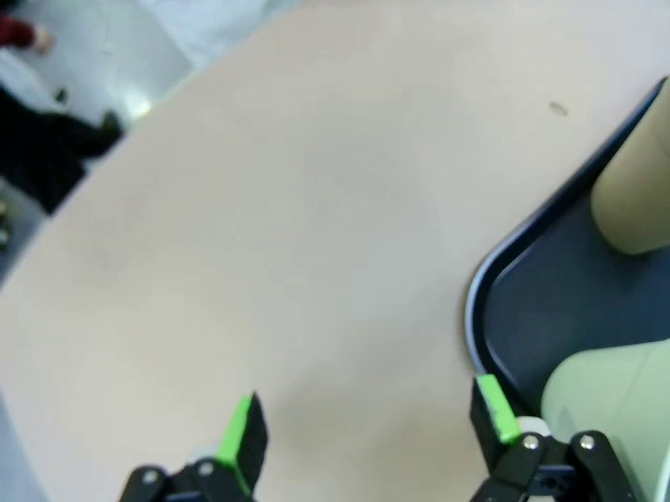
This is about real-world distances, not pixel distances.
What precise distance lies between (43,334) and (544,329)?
0.43 metres

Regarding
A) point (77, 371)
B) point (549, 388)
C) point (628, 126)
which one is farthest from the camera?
point (77, 371)

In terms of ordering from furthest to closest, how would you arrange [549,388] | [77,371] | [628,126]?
1. [77,371]
2. [628,126]
3. [549,388]

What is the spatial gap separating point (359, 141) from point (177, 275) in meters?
0.17

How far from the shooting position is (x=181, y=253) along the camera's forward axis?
274mm

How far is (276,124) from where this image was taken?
27.8 cm

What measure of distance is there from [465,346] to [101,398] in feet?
0.96

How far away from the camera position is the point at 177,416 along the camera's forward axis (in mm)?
251

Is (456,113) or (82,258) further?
(82,258)

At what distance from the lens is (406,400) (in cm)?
22.5

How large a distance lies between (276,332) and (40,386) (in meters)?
0.27

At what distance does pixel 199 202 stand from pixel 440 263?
18.2cm

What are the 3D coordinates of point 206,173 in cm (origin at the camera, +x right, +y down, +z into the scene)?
(-10.1, -6.6, 28.3)

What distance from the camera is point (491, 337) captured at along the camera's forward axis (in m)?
0.22

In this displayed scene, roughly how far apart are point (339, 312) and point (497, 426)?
0.16 meters

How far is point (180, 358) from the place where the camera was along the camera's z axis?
0.849ft

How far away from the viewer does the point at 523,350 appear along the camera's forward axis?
213mm

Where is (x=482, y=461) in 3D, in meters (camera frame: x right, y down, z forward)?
(0.093, 0.131, 0.207)

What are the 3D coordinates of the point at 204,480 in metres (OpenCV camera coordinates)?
(-0.033, 0.056, 0.081)

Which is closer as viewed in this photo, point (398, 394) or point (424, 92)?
point (398, 394)

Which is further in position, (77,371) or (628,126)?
(77,371)

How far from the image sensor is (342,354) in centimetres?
23.8

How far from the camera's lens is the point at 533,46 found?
250mm
